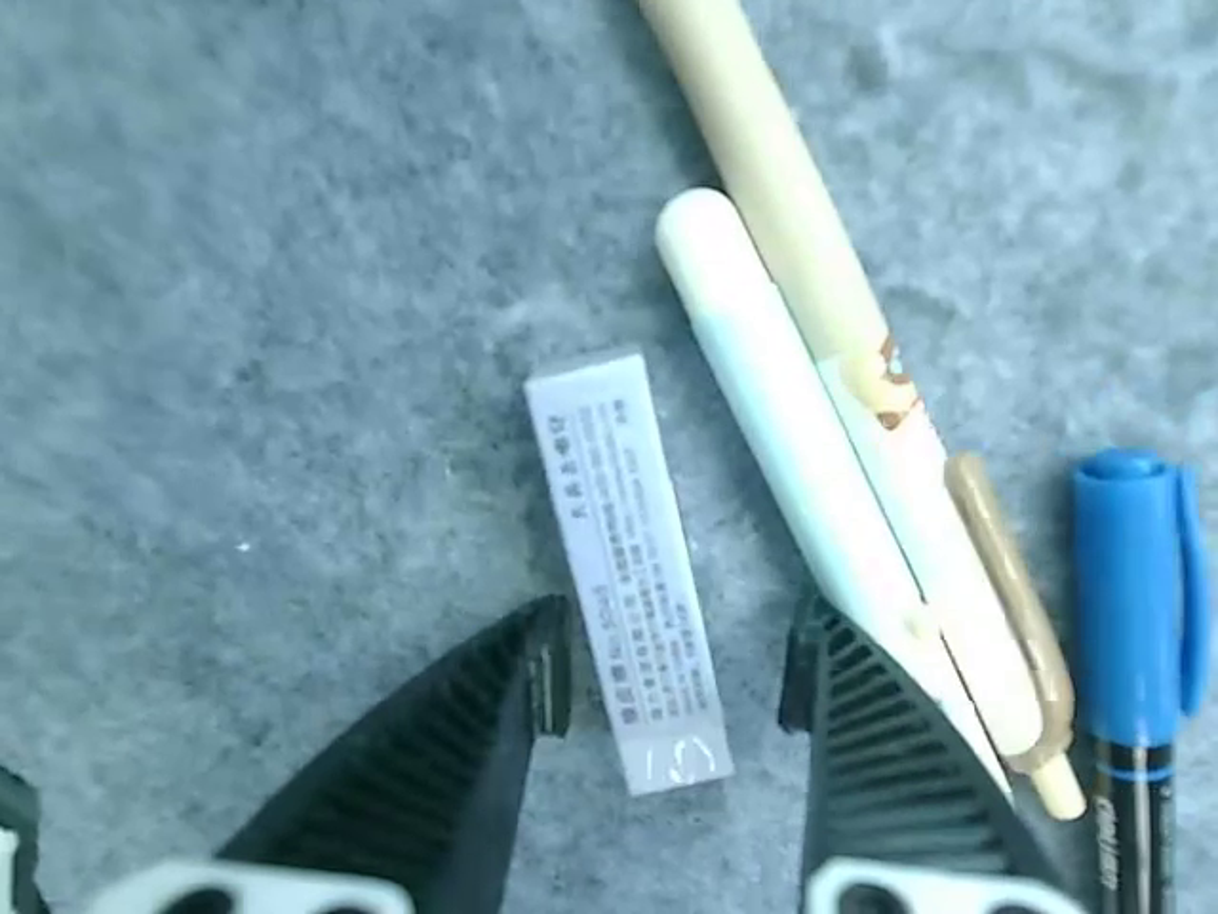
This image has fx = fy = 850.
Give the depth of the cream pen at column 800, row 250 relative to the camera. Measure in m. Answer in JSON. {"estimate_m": 0.111}
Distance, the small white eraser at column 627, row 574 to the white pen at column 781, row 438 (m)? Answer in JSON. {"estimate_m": 0.030}
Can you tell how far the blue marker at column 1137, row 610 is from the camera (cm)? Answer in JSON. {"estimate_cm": 11.6}
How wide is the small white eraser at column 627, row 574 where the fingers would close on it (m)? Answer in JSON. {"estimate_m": 0.017}
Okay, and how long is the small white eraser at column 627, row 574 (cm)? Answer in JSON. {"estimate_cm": 6.6}
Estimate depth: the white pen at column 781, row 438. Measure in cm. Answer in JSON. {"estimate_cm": 11.5}
